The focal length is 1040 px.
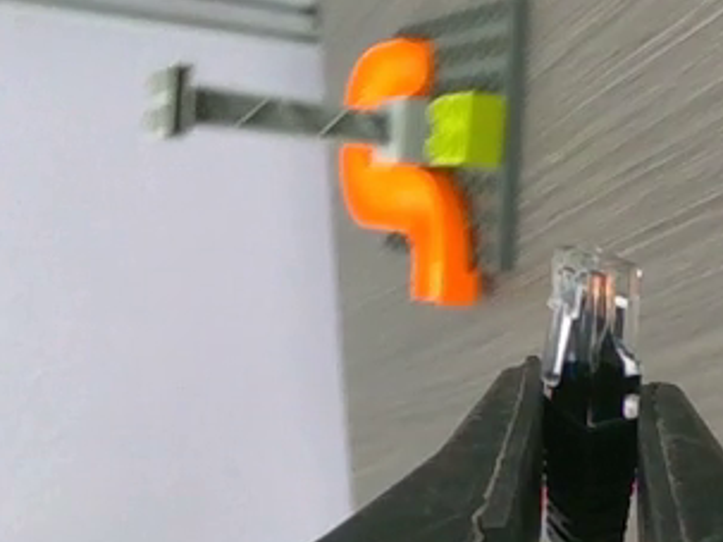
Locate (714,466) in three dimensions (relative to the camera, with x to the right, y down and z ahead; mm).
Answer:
(36, 20, 102)

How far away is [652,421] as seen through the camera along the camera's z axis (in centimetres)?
12.1

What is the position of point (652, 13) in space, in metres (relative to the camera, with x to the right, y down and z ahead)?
(0.109, -0.098, 0.377)

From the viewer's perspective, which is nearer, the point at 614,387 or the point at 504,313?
the point at 614,387

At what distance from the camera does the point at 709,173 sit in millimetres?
344

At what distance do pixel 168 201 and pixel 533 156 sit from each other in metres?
0.338

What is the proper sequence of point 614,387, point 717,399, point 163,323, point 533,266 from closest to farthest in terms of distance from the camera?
point 614,387 → point 717,399 → point 533,266 → point 163,323

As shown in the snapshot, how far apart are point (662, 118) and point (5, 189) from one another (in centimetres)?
46.2

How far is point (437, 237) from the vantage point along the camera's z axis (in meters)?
0.489

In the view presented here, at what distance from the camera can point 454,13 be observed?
51.4cm

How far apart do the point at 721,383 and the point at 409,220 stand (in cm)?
21.0

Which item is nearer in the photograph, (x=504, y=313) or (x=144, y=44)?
(x=504, y=313)

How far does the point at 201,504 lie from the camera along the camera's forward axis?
0.691 m

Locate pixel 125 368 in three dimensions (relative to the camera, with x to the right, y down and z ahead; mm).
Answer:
(-141, 62, 697)

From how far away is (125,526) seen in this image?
2.214ft

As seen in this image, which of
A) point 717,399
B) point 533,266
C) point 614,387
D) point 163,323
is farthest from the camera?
point 163,323

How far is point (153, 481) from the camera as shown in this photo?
686 mm

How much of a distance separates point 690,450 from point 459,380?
1.369 ft

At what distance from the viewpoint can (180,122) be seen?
1.517 feet

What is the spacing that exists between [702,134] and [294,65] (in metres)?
0.480

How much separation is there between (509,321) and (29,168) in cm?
36.6

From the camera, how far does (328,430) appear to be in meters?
0.728

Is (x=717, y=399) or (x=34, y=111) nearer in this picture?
(x=717, y=399)
